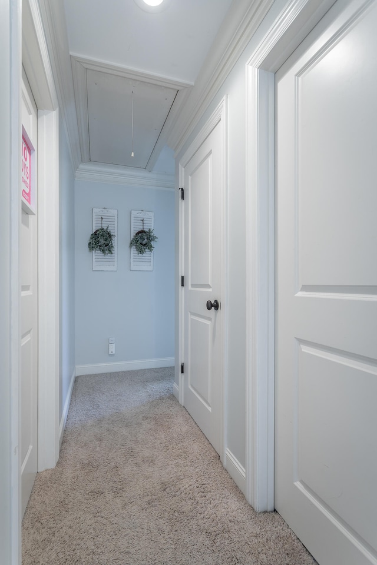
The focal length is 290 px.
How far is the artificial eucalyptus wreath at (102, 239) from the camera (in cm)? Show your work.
Edge pixels: (102, 226), (102, 254)
Actual span ≈ 29.8 cm
Span in the image = 254 - 226 = 28 px
Depth = focal length * actual span / span in the image = 290 * 29.8 / 28 = 308.6 cm
